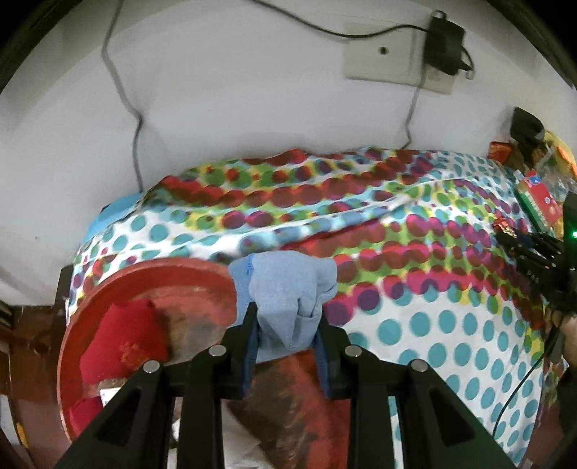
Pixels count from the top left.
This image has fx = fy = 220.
<question>Please report the distance between the lens and the red tray at 151,274. Report lengths in meters. Format: JSON</question>
<answer>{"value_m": 0.185}</answer>
<question>Report the depth value at the blue cloth at 288,299. Report lengths in meters. Format: JSON</question>
<answer>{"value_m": 0.101}</answer>
<question>So how far is the red tray at 151,274 from the blue cloth at 288,299 in meters? Format: JSON</question>
<answer>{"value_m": 0.154}</answer>
<question>How much farther than the spot at pixel 409,356 is the spot at pixel 123,134 from the camera in meters? Format: JSON</question>
<answer>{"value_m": 0.044}</answer>
